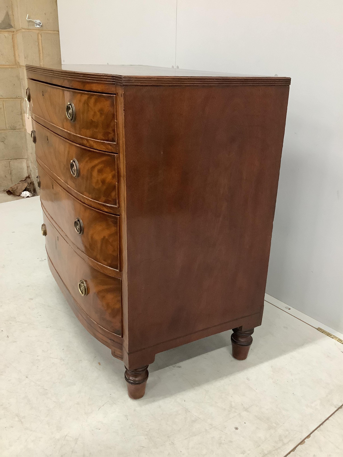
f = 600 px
Operator: Let's figure out how wide the chest side panel is. A rough figure will do.
Robot: 0.4 m
Operator: Measure the chest side panel for me, longest side. A rough figure will do.
Robot: 0.7 m
Operator: Which one is more distant from the lens: the chest side panel or the crumpled paper on floor at (22, 187)?
Robot: the crumpled paper on floor
Operator: What's the as-the-crow-flies distance from the bottom drawer at (92, 284) to the chest side panel at (199, 204)? A rough figure will do.
Robot: 0.4 m
Operator: For this image, determine the depth of the bottom drawer at (92, 284). A rough figure will do.
Robot: 1.8 m
